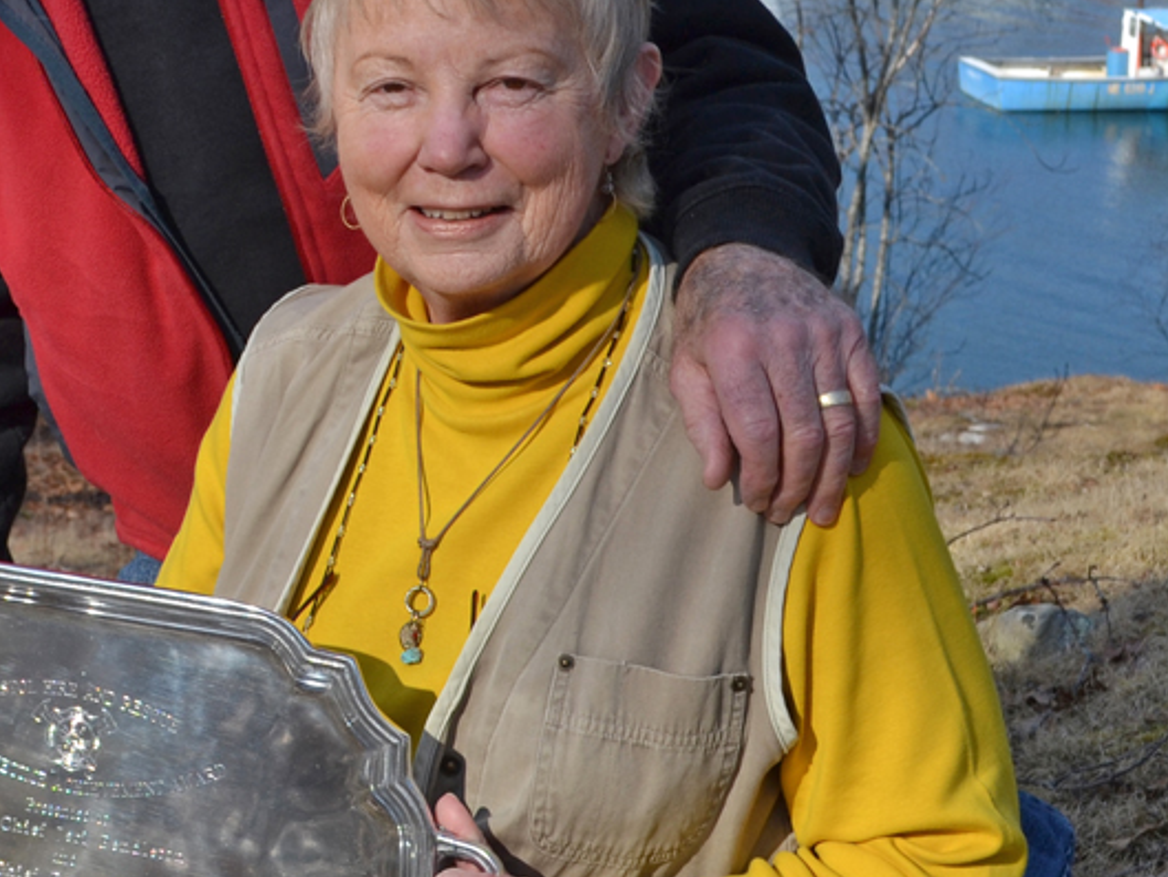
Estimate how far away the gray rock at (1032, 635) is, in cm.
521.5
